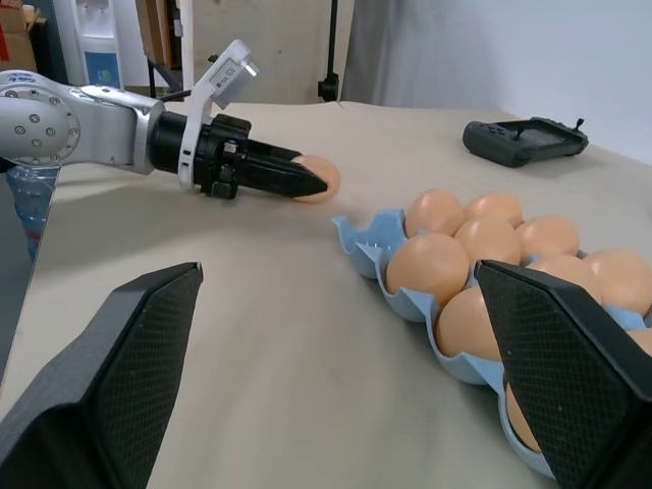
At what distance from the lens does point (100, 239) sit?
27.7cm

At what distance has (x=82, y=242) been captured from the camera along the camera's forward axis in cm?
27.1

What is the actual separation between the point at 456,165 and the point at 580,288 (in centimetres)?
47.7

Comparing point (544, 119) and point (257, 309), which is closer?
point (257, 309)

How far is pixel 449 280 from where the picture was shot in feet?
0.705

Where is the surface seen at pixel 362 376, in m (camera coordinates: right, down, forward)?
(0.021, 0.066, 0.199)

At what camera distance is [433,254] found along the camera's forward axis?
0.220 m

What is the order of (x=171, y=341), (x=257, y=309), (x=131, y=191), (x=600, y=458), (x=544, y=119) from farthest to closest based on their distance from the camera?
(x=544, y=119) → (x=131, y=191) → (x=257, y=309) → (x=171, y=341) → (x=600, y=458)

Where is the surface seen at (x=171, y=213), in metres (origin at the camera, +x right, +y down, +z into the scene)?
(-0.118, -0.024, 0.320)

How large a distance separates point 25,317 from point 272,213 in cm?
18.5

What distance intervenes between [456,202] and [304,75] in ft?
3.149

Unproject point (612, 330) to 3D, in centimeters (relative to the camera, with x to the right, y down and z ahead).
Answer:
(4.8, 1.4, 6.6)

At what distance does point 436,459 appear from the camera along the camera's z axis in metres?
0.165

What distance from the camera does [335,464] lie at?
6.24 inches

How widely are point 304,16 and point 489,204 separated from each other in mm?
952

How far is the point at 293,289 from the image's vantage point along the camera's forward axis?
0.832 feet

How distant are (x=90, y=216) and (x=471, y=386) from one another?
284mm

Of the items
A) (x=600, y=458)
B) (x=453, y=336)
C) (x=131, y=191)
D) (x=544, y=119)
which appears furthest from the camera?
(x=544, y=119)

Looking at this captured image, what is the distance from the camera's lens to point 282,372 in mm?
195

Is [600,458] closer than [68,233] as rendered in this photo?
Yes

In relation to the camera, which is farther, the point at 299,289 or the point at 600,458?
the point at 299,289

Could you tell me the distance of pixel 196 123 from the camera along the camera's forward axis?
308 mm

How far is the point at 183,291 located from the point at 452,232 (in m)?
0.219
